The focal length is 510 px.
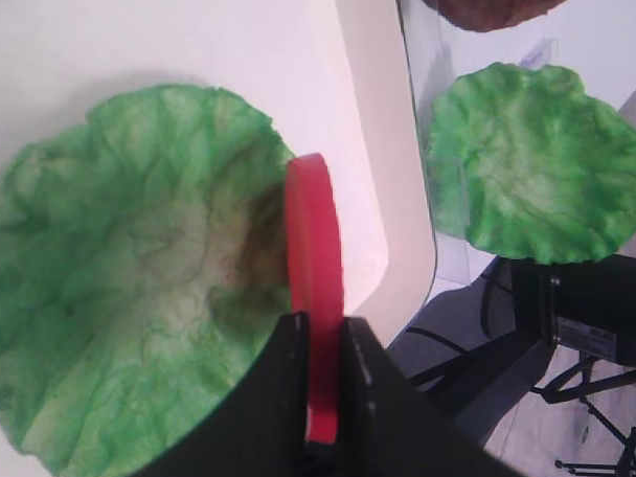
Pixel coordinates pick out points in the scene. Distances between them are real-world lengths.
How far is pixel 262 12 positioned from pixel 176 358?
122 mm

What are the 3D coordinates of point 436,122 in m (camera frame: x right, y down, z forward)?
(0.061, -0.060, 0.262)

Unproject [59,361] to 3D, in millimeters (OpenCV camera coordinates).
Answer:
(-69, 32, 139)

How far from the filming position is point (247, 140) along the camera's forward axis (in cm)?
16.3

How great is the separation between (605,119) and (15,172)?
0.744 ft

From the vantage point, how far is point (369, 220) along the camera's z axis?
0.26 metres

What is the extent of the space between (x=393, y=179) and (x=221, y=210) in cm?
10.8

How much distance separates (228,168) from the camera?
161mm

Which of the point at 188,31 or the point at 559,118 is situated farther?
the point at 559,118

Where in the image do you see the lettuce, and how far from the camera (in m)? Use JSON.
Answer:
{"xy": [121, 274], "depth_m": 0.146}

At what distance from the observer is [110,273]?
0.14 meters

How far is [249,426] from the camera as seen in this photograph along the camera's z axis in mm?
75

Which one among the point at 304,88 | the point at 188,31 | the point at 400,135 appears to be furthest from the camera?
the point at 400,135

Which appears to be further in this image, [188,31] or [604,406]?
[604,406]

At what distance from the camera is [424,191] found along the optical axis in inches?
9.60

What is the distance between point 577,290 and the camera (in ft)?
1.45

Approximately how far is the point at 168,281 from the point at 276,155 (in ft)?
0.18

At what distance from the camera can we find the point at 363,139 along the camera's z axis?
0.24 m

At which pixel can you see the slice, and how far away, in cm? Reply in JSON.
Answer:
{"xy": [316, 253], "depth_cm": 11.1}
